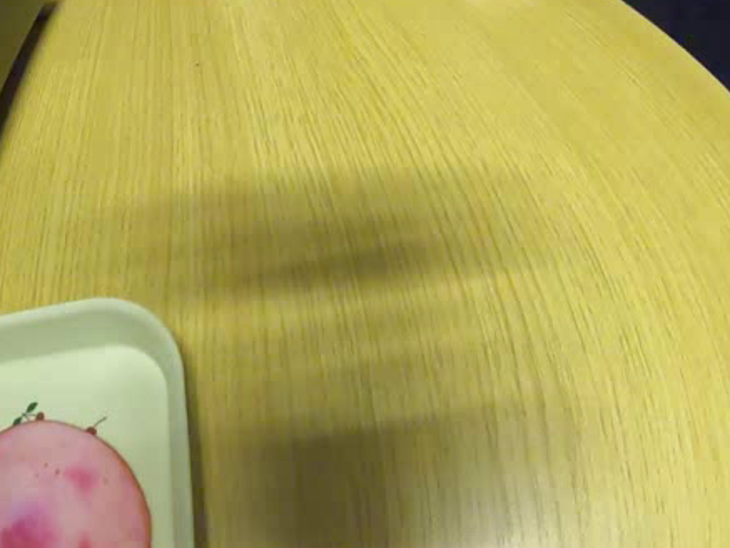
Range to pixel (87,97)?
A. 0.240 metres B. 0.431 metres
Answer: A
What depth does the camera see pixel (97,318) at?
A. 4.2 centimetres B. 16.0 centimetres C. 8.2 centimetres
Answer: B
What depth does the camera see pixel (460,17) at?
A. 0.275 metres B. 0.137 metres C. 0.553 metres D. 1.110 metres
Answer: A
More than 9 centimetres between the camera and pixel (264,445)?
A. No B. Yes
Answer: B
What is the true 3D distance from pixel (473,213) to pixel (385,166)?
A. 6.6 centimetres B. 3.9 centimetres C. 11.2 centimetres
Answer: B
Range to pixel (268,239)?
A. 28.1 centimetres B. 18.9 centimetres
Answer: B
